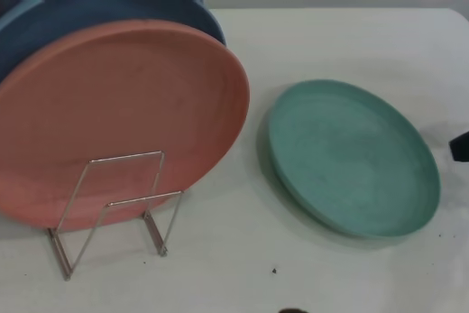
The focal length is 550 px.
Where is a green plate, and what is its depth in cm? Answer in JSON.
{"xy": [357, 166], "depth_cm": 59.6}
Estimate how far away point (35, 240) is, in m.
0.438
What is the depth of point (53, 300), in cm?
41.9
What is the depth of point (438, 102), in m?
0.713
